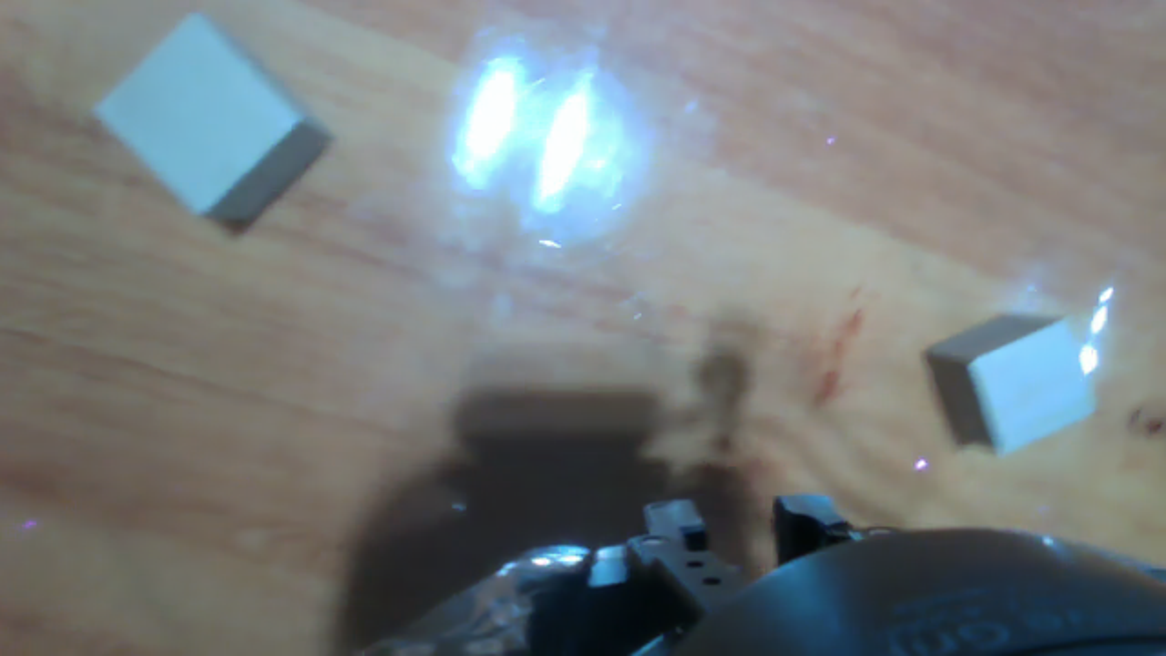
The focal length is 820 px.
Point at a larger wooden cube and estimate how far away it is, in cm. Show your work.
Pixel: (199, 133)
Opposite edges: (146, 58), (281, 193)
Span in pixels = sqrt((281 - 146)^2 + (193 - 58)^2) = 191 px
Real span: about 8.0 cm
Depth = focal length * real span / span in pixels = 820 * 8.0 / 191 = 34.3 cm
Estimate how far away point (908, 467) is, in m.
0.441
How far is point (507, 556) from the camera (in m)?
0.426
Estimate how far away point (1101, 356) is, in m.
0.444
